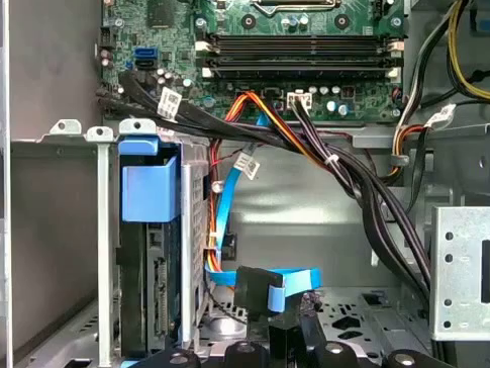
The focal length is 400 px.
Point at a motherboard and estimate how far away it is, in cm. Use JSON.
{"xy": [282, 8], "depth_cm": 32.1}
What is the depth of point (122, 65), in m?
0.33
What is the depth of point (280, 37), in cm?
31.5
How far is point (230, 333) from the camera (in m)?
0.26
